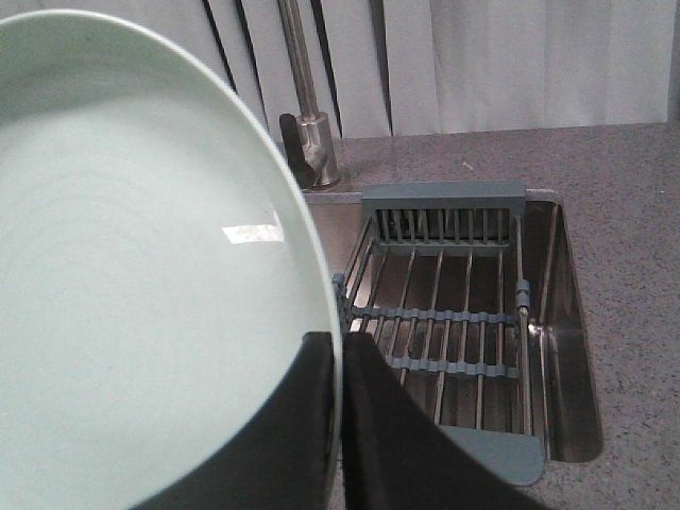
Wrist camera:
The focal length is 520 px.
(1) Estimate the distance from the camera to pixel (86, 185).
Solution: 6.5 in
(2) depth of pixel (604, 282)
Solution: 18.2 in
(3) Can you tell how far pixel (265, 145) is from the camera?
Solution: 5.4 in
(4) Quick check: how far is pixel (210, 379) from pixel (651, 318)?
Solution: 15.4 in
